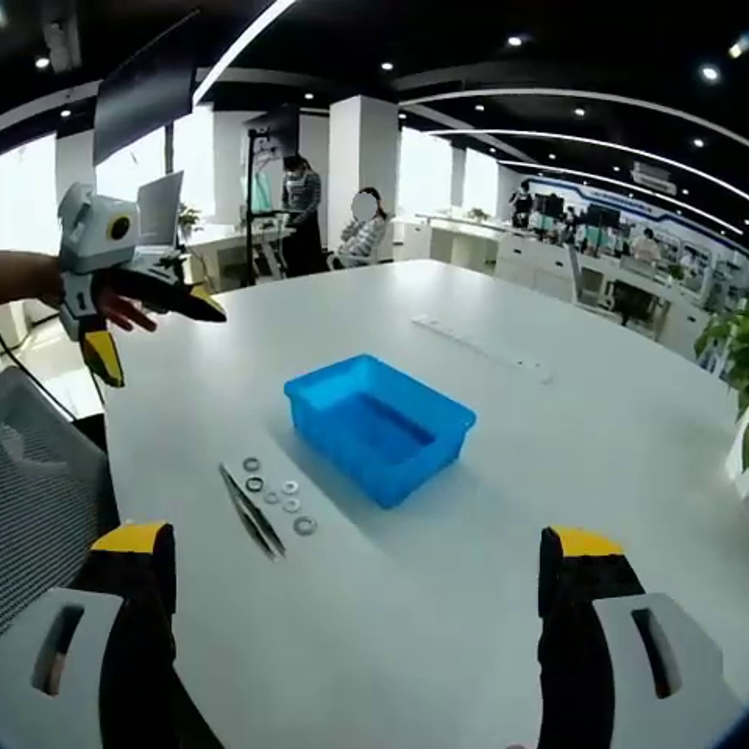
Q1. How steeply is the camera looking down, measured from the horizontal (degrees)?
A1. 30

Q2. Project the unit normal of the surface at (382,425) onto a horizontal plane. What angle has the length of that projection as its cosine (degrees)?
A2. 88

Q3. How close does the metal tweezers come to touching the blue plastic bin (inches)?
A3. 3.2

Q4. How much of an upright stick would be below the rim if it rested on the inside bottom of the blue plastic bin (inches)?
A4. 2.1

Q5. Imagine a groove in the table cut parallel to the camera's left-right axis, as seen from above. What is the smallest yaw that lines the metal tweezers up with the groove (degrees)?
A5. 50

